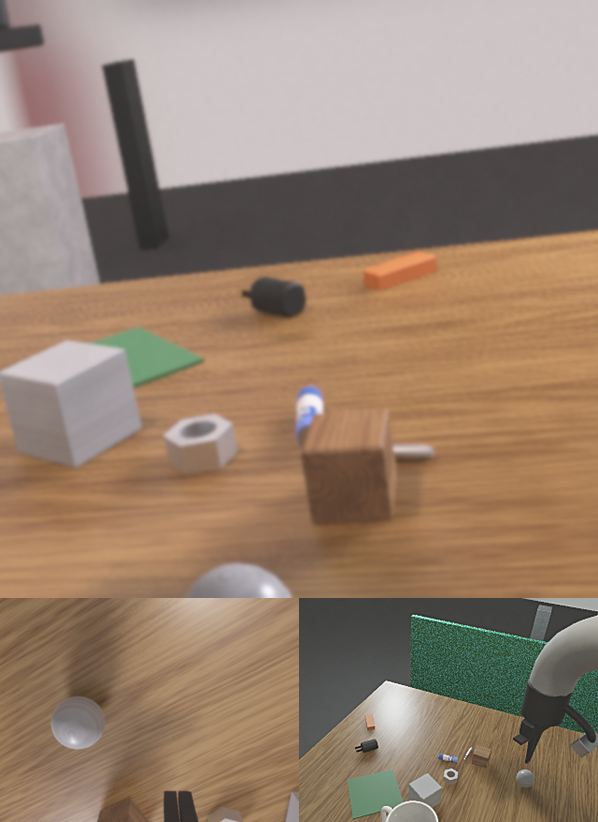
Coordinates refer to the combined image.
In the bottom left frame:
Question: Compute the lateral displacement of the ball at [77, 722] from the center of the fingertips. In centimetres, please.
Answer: left: 6.6

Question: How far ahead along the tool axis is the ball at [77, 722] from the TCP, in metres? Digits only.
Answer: 0.102

